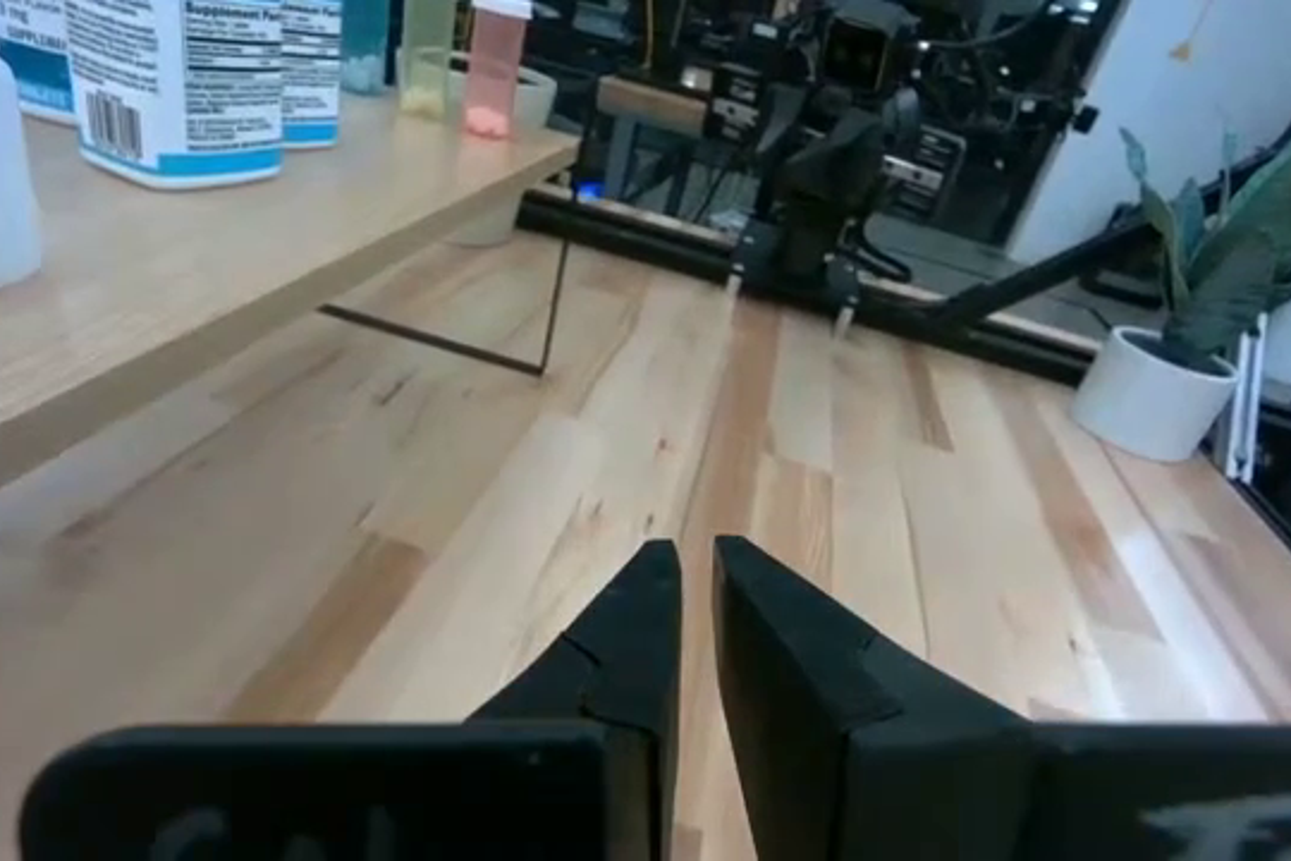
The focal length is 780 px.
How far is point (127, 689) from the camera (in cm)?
24.8
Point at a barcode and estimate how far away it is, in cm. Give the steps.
Position in the image: (113, 118)
Endpoints: (112, 95), (116, 155)
Size in pixels = √((116 − 112)² + (155 − 95)²) = 60 px
True size ≈ 1.6 cm
Distance = focal length × true size ÷ size in pixels = 780 × 1.6 ÷ 60 = 20.8 cm
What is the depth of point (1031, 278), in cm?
68.6
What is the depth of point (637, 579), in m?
0.09
